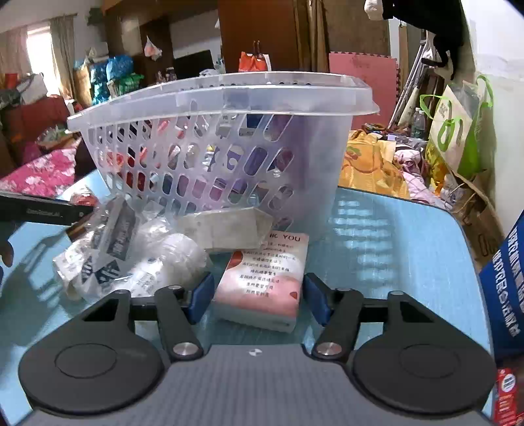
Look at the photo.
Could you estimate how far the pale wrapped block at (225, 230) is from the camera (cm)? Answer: About 16.1cm
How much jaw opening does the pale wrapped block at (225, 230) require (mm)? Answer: About 28mm
